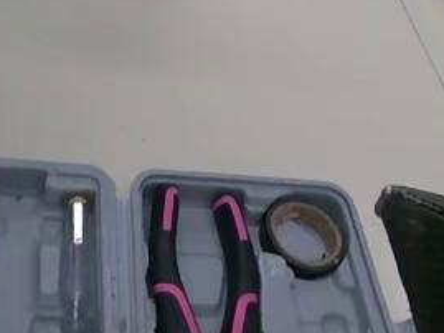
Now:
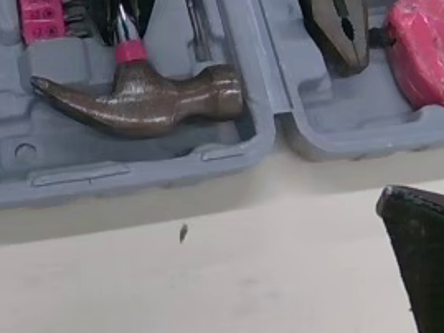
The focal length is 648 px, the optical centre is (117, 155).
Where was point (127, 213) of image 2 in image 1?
out of view
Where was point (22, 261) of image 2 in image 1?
out of view
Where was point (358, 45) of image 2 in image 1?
out of view
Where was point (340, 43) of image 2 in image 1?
out of view
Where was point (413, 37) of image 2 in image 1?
out of view
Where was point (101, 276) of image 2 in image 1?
out of view
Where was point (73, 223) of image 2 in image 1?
out of view
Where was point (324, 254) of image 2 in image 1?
out of view
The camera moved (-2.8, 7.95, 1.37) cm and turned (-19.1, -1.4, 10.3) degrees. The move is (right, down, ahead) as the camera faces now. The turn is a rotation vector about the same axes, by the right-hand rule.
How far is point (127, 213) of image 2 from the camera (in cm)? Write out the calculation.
Match in image 1: out of view, so can't triangulate
Depth by eye ≈ 24.4 cm
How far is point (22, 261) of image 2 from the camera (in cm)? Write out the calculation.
Match in image 1: out of view, so can't triangulate
Depth by eye ≈ 23.6 cm
